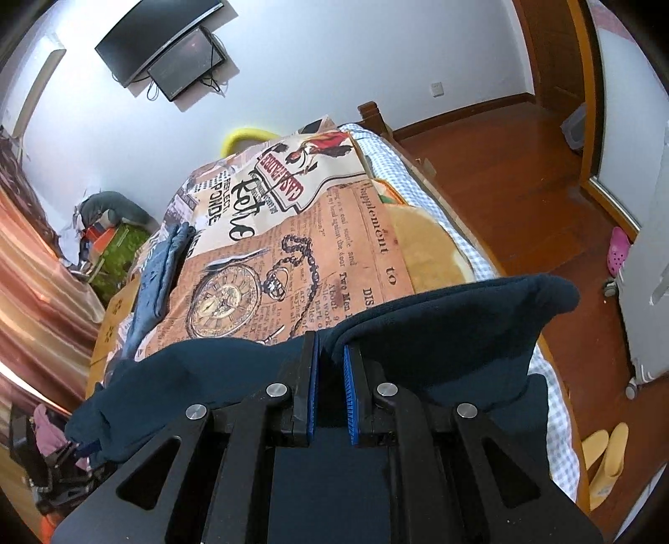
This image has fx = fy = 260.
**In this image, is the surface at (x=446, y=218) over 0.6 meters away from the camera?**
No.

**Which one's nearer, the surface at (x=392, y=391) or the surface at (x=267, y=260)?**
The surface at (x=392, y=391).

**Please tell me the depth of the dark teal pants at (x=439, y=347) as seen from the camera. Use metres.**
0.121 meters.

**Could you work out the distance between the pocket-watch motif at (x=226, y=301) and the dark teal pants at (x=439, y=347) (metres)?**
0.308 meters.

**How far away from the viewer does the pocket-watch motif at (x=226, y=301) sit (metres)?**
0.352 meters.

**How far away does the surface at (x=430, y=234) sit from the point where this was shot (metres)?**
0.303 meters.

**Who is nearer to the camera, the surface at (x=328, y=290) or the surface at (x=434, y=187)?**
The surface at (x=328, y=290).

